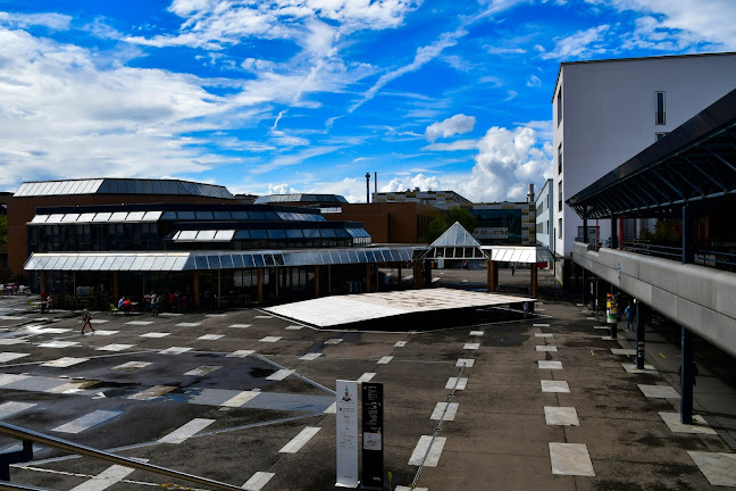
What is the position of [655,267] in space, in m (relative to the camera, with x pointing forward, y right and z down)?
(19.52, 10.10, 0.78)

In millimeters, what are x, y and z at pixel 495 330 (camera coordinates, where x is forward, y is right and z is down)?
(34906, 8020, 5311)

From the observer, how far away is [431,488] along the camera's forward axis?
13.3 metres

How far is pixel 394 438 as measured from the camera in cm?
1647

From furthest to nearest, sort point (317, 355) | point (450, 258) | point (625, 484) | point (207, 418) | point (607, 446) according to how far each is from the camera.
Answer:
point (450, 258) → point (317, 355) → point (207, 418) → point (607, 446) → point (625, 484)

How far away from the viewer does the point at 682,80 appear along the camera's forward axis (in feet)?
187

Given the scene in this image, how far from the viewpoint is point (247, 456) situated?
15.3 metres

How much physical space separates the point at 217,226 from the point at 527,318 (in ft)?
93.8

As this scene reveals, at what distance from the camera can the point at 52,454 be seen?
50.8ft

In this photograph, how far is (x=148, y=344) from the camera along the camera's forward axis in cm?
3122

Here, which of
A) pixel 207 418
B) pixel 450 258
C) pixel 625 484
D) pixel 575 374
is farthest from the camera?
pixel 450 258

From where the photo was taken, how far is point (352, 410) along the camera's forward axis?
13.5 m

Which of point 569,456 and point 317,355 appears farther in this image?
point 317,355

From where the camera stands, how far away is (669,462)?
14508 mm

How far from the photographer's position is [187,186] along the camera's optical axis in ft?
230

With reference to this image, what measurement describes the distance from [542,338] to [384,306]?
9.88 meters

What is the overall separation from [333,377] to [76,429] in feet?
31.9

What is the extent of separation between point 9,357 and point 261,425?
18.5 meters

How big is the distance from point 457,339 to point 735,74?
45895mm

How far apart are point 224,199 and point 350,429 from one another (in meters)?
65.2

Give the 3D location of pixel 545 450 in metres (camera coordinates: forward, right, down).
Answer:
(15.34, 4.90, 5.66)

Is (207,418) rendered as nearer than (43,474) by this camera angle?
No

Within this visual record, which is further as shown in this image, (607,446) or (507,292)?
(507,292)
